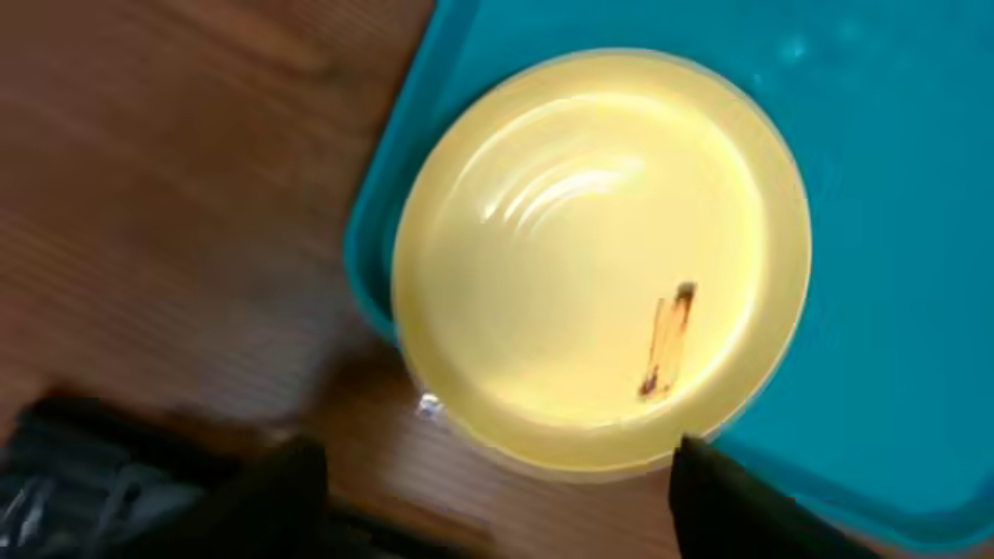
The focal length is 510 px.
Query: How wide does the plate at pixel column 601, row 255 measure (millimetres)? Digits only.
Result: 191
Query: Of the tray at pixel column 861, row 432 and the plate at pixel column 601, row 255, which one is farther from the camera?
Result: tray
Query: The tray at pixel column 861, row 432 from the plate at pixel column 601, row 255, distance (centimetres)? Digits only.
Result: 19.3
